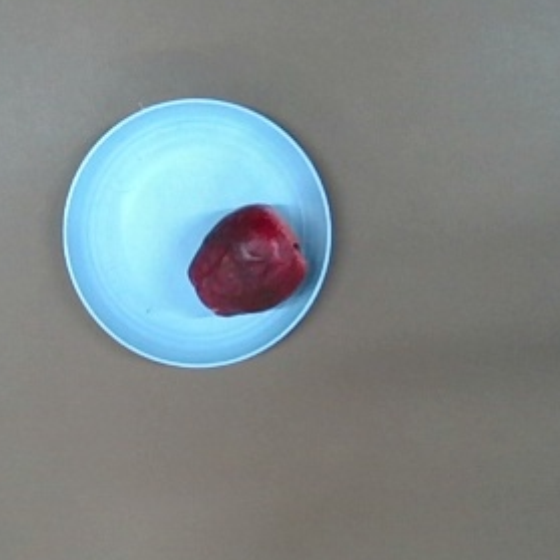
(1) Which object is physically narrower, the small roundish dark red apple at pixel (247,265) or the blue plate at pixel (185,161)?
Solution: small roundish dark red apple
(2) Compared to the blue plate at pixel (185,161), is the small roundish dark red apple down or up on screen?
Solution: down
